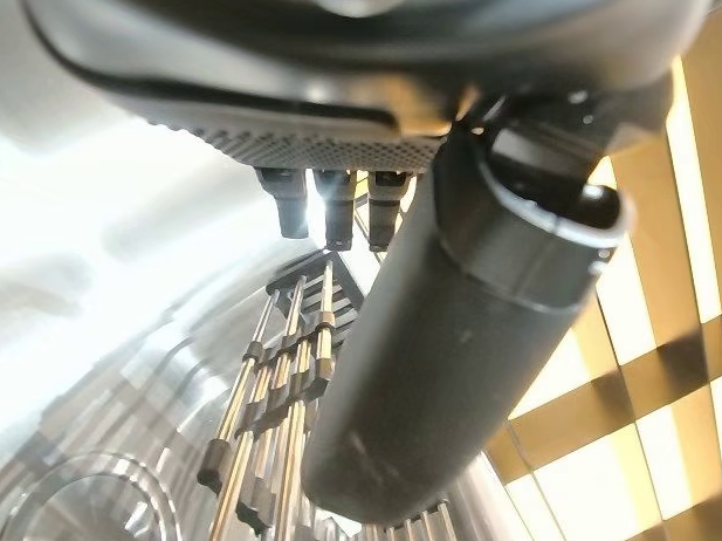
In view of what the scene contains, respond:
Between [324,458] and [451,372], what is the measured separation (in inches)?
1.53

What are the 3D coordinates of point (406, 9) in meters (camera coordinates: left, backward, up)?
(-0.005, -0.041, 0.029)

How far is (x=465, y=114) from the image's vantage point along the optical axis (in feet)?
0.175

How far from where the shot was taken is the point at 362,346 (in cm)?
6.5

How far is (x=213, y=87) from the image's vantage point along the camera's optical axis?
52mm

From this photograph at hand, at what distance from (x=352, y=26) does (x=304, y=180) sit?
86 mm

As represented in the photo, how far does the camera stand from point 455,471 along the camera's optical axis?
0.209ft

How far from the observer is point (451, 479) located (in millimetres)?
65

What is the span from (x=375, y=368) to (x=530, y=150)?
0.042m

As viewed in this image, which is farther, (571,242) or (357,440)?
(357,440)

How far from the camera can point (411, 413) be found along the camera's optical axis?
6.0cm

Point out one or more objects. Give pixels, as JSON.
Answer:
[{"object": "yellow-lit window grid", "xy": [654, 374]}, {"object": "steel sink", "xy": [94, 456]}]

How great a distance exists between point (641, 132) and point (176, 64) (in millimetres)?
65

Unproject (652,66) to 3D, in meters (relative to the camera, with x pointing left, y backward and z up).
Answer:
(-0.038, -0.044, 0.026)

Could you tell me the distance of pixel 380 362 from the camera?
2.38 inches

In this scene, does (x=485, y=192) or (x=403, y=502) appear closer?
(x=485, y=192)

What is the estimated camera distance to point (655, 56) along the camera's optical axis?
4.3 cm
